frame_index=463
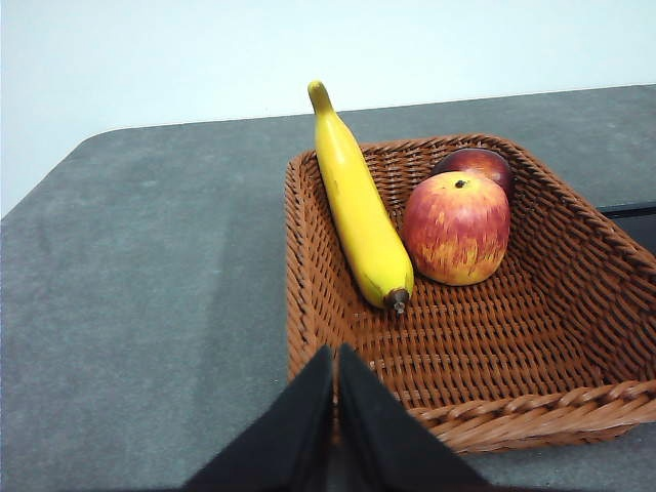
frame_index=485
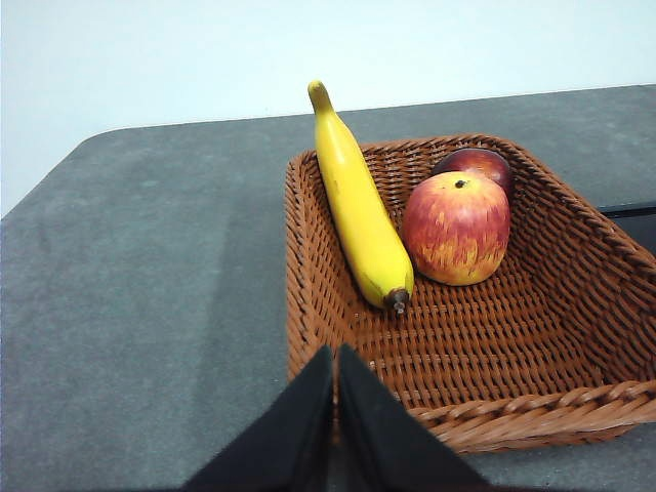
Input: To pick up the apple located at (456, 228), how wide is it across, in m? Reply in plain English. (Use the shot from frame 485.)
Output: The real width of the apple located at (456, 228) is roughly 0.070 metres.
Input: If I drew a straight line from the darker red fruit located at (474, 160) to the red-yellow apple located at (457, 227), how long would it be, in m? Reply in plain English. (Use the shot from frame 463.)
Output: The distance of the darker red fruit located at (474, 160) from the red-yellow apple located at (457, 227) is about 0.082 metres.
